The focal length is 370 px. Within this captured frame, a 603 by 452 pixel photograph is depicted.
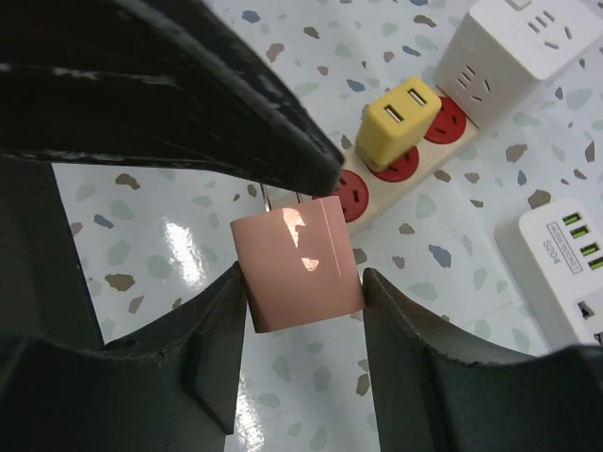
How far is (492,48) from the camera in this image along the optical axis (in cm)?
20.4

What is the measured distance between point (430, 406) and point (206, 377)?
1.92 inches

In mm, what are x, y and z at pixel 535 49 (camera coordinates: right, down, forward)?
(123, -99, 198)

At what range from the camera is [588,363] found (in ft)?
0.107

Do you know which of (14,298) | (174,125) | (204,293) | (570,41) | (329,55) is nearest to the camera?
(174,125)

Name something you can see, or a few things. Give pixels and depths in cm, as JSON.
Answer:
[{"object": "cream power strip", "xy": [377, 184], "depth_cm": 24.2}, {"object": "yellow plug", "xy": [405, 118], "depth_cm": 20.0}, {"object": "pink two-pin plug", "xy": [300, 264], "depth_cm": 12.7}]

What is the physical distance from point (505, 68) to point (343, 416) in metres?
0.228

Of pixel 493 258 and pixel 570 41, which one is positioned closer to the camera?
pixel 570 41

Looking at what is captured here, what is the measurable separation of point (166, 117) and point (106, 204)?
227mm

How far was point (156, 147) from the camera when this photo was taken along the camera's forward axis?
0.262 ft

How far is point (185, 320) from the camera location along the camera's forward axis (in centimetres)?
9.1

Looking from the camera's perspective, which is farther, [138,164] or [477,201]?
[477,201]

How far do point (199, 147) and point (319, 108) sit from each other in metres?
0.226

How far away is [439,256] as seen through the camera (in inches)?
10.24

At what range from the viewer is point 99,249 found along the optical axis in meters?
0.258

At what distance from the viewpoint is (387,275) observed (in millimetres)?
256

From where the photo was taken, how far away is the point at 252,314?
131 mm

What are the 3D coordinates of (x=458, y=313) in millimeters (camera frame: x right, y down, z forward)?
(101, 55, 250)
